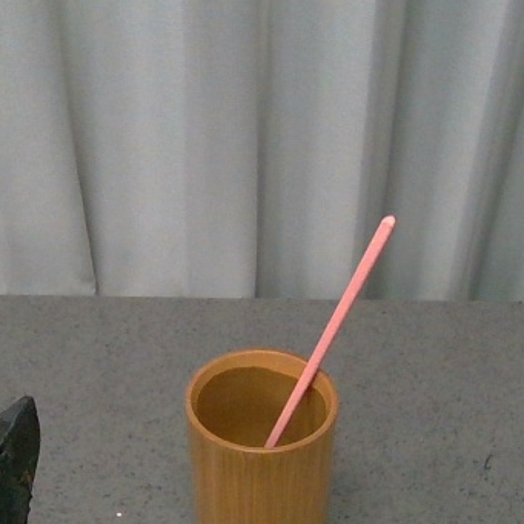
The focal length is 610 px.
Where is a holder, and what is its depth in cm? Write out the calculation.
Position in the image: (262, 490)
Edge pixels: (192, 475), (329, 475)
Apparent size = 329 − 192 = 137 px
Physical size ≈ 7.4 cm
Depth = focal length × physical size ÷ apparent size = 610 × 7.4 ÷ 137 = 32.9 cm
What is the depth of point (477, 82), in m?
0.555
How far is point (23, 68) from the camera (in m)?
0.522
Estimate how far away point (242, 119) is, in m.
0.560
